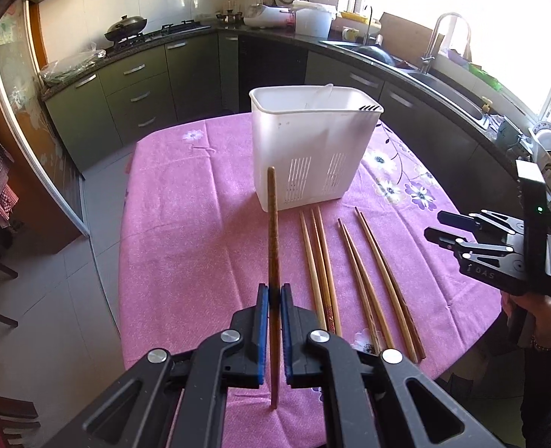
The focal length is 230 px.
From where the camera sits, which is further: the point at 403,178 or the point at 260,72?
the point at 260,72

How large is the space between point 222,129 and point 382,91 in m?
0.649

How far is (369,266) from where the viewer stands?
0.939 ft

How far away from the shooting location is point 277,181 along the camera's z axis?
0.272m

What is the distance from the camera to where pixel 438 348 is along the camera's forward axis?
21.9 cm

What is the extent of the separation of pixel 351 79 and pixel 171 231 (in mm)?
893

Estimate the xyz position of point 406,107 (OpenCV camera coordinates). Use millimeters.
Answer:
(469, -421, 663)

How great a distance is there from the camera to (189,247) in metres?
0.285

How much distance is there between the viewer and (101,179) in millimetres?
1335

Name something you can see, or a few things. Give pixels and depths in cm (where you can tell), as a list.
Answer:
- pink tablecloth (184,221): 30.8 cm
- loose chopsticks (330,275): 27.3 cm
- white utensil holder (309,153): 24.8 cm
- dark chopstick (273,229)

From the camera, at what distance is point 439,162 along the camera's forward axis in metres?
0.664

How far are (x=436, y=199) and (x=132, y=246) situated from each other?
528 mm

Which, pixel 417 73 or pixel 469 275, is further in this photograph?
pixel 417 73

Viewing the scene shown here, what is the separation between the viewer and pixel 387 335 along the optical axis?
0.230 m

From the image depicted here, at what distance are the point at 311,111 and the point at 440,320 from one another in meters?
0.309

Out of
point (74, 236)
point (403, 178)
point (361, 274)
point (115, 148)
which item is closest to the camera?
point (361, 274)

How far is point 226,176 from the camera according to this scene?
1.190 ft

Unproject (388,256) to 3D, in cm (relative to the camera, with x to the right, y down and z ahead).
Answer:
(15.8, 4.5, 29.6)
